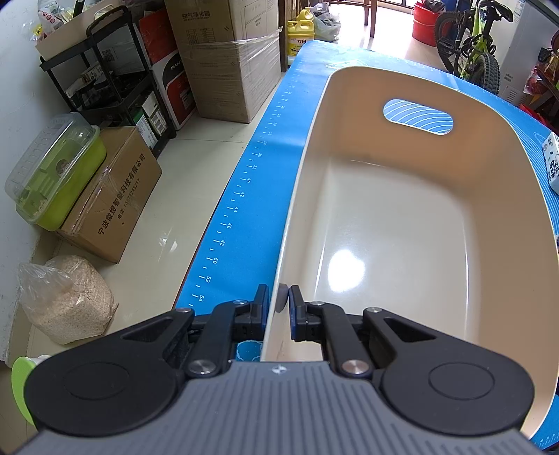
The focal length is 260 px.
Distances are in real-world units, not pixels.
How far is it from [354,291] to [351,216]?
2.92 inches

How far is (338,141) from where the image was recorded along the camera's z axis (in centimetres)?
26.2

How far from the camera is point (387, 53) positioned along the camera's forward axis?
1250 millimetres

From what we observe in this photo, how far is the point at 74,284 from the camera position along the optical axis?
53.1 centimetres

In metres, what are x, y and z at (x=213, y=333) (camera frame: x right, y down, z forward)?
(-0.021, 0.032, 0.075)

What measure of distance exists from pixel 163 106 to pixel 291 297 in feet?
3.165

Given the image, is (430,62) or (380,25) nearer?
(430,62)

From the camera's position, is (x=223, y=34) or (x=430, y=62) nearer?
(x=223, y=34)

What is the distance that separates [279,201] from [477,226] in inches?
8.62

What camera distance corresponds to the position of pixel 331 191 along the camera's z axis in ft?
0.857

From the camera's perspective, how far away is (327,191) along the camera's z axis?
25.9 cm

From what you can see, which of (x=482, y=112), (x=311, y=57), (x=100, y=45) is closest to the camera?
(x=482, y=112)

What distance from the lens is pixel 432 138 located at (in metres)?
0.232

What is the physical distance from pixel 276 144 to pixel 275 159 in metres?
0.025

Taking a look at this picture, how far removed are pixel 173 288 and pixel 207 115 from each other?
705 mm

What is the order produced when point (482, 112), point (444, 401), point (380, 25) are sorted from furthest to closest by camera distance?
point (380, 25), point (482, 112), point (444, 401)

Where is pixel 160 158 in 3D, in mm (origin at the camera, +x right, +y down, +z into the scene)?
(-455, -270, 893)

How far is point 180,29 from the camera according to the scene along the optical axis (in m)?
0.613

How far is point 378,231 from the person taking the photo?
24.2cm

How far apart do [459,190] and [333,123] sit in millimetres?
171

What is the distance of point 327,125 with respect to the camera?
0.675 ft

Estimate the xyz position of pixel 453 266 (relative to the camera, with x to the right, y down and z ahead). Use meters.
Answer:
(0.175, 0.037, 0.221)
